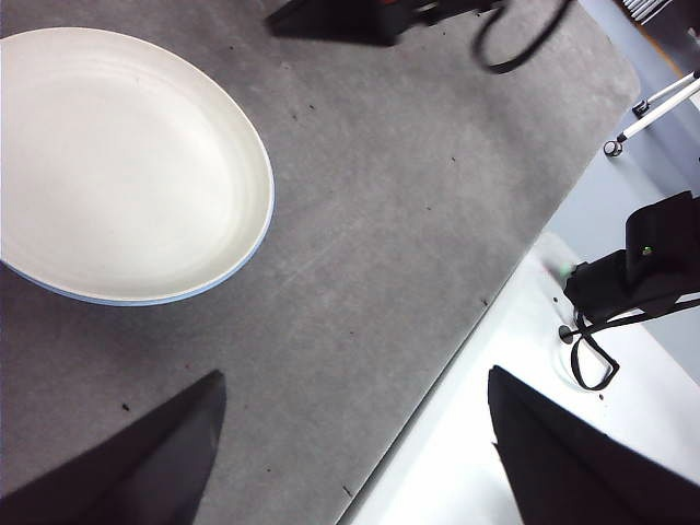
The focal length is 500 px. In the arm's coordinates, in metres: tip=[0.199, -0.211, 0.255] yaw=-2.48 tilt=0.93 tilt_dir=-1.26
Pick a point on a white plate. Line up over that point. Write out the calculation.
White plate: pixel (120, 163)
Going straight down, the gripper lands at: (205, 476)
Error right in the image ≈ -0.086 m
Error up in the image ≈ 0.185 m
Image right, in the arm's axes = (cos(yaw), sin(yaw)) = (cos(-2.48), sin(-2.48)) = (-0.789, -0.614)
Image up, in the arm's axes = (-sin(yaw), cos(yaw)) = (0.614, -0.789)
Move = error right × image right + error up × image up = -0.086 × (-0.789, -0.614) + 0.185 × (0.614, -0.789) = (0.181, -0.093) m
Goal = tip + move = (0.199, -0.211) + (0.181, -0.093) = (0.380, -0.304) m
Distance to move = √(0.181² + (-0.093)²) = 0.203 m
Lined up before moving (within 0.02 m)? 0.203 ≥ 0.02, so no
